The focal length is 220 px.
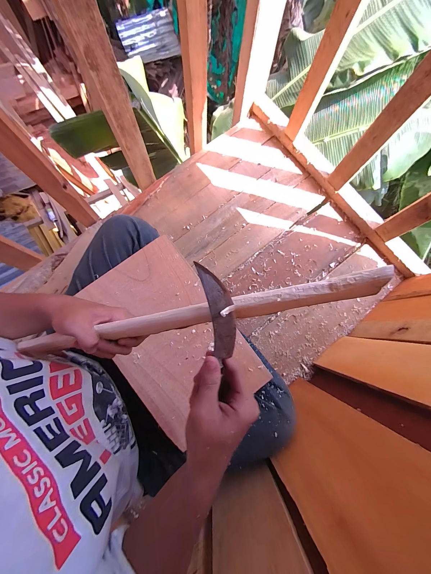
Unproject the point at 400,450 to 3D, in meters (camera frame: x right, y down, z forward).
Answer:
(0.223, 0.197, 0.270)

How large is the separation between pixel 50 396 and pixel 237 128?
2.798ft

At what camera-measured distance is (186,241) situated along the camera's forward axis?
67.9 centimetres

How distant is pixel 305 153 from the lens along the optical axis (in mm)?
705

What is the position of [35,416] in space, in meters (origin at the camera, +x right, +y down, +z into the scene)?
(-0.203, 0.146, 0.254)

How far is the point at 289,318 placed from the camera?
635mm

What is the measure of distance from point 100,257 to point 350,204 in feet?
2.28

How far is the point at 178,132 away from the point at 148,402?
128.5 centimetres

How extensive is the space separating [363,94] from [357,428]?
153.7 centimetres

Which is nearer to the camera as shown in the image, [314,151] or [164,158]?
[314,151]

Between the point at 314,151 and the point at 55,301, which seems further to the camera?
the point at 314,151

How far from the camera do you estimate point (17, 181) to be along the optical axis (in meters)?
1.63

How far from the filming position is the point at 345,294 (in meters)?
0.20

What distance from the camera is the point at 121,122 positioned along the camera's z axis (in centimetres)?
48.4

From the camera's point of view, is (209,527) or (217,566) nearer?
(217,566)

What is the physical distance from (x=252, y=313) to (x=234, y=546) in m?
0.36

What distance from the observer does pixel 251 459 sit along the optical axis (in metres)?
0.41

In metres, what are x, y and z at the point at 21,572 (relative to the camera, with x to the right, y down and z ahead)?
(-0.141, 0.208, 0.164)

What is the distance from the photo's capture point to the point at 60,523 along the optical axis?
203 mm

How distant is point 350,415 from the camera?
367 millimetres

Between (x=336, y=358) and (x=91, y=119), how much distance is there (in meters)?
1.03

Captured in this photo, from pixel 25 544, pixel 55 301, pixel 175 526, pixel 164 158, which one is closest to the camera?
pixel 25 544

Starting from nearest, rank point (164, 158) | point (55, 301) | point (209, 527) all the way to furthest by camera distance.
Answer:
1. point (55, 301)
2. point (209, 527)
3. point (164, 158)
